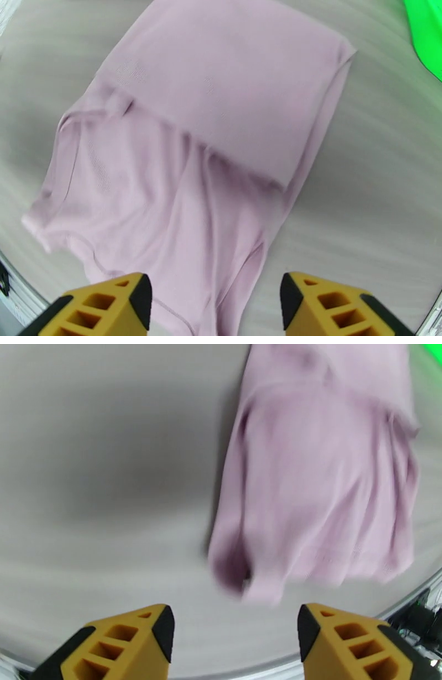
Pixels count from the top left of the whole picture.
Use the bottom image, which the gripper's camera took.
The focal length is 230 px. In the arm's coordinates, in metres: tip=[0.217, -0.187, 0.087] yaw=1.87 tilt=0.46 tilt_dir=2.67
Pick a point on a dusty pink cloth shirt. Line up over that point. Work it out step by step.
Dusty pink cloth shirt: pixel (320, 482)
Going straight down, the gripper lands at: (196, 557)
Offset right in the picture ≈ 0.107 m
Offset up in the picture ≈ 0.053 m
Picture right, in the arm's axes = (cos(yaw), sin(yaw)) = (cos(1.87), sin(1.87)) = (-0.295, 0.956)
Picture up, in the arm's axes = (-sin(yaw), cos(yaw)) = (-0.956, -0.295)
Move = offset right * picture right + offset up * picture up = 0.107 * (-0.295, 0.956) + 0.053 * (-0.956, -0.295) = (-0.082, 0.087) m
Target = tip + move = (0.217, -0.187) + (-0.082, 0.087) = (0.135, -0.100) m
Length of the move = sqrt((-0.082)^2 + 0.087^2) = 0.120 m
Lined up before the move (within 0.02 m)? 0.120 >= 0.02, so no
